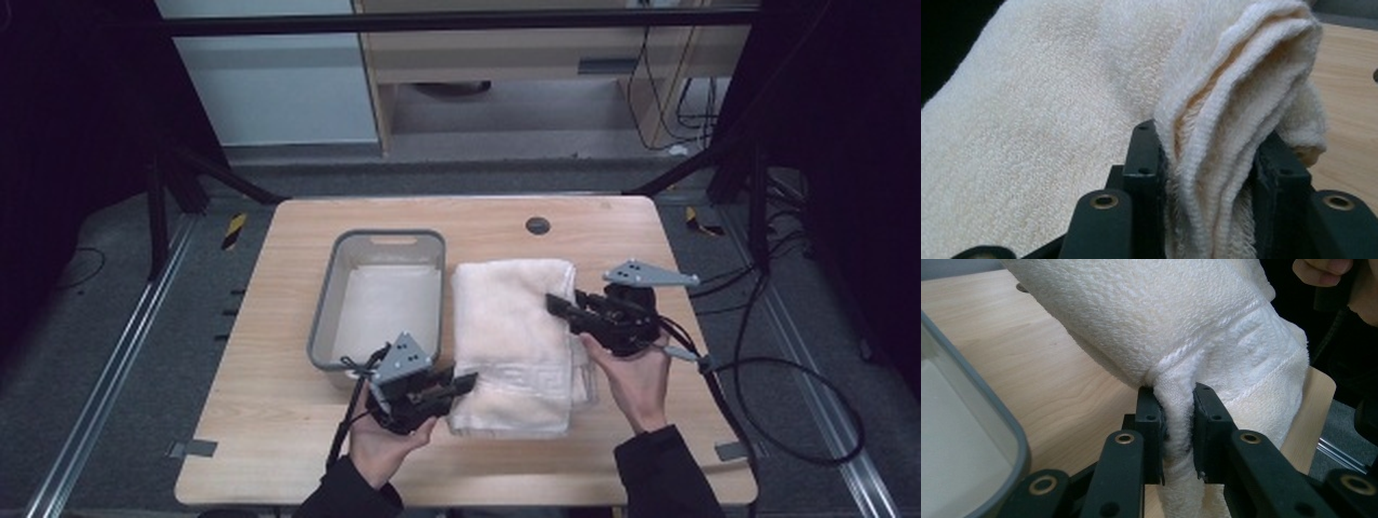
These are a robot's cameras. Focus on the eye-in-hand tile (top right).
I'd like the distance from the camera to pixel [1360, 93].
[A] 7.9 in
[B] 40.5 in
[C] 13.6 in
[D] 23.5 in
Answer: C
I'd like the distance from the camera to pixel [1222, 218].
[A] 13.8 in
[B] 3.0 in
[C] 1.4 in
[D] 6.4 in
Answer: B
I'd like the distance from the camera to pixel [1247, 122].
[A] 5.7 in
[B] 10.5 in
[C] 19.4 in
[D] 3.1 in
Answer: D
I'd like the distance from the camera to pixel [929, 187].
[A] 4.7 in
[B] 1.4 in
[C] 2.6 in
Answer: A
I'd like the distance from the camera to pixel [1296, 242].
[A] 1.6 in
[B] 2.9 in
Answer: B
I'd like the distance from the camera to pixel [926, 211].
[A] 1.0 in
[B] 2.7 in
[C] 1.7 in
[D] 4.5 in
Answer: D
